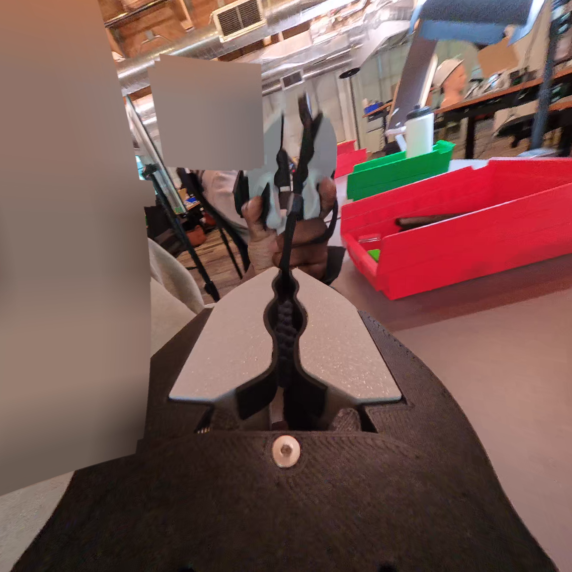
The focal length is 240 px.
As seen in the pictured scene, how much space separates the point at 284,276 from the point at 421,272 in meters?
0.26

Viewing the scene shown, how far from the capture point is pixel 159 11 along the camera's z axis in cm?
367.9

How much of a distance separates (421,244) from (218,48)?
16.814ft

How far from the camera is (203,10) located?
378.4 cm

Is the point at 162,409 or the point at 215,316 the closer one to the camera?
the point at 162,409

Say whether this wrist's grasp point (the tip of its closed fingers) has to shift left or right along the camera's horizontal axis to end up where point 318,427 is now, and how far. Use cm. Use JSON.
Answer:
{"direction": "right", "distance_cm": 2.9}

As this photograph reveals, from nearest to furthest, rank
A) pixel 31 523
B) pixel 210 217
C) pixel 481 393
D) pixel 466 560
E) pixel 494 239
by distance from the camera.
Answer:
pixel 466 560 < pixel 31 523 < pixel 481 393 < pixel 494 239 < pixel 210 217

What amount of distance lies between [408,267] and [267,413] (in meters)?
0.24

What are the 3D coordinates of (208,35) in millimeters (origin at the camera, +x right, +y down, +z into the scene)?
(-1134, -3696, 3533)

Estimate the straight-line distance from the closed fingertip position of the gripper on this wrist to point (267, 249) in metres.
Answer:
0.10

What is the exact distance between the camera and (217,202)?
96.5 cm

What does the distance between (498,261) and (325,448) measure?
0.38 meters

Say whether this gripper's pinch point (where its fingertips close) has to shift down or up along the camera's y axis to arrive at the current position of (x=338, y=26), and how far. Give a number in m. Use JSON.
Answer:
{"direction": "up", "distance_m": 5.219}

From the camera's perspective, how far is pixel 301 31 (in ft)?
15.57

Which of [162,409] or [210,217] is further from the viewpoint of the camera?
[210,217]

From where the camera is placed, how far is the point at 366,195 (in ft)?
2.58

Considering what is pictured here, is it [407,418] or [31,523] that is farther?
[31,523]

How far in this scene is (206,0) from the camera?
12.173 ft

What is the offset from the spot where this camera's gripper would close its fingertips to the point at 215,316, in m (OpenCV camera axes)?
(-0.026, 0.020, -0.054)

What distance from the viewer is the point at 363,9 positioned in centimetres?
469.2

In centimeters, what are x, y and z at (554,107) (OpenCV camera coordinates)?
(167.2, -111.3, 149.3)

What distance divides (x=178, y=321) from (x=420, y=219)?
1.446 feet

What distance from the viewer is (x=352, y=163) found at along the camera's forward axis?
1478mm

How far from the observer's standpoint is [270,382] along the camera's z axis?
7.1 cm

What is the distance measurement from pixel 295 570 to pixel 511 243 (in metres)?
0.40

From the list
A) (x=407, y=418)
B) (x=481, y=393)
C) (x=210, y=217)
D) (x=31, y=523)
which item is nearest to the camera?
(x=407, y=418)

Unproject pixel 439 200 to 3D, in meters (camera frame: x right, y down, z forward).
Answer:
(0.296, -0.163, 0.461)
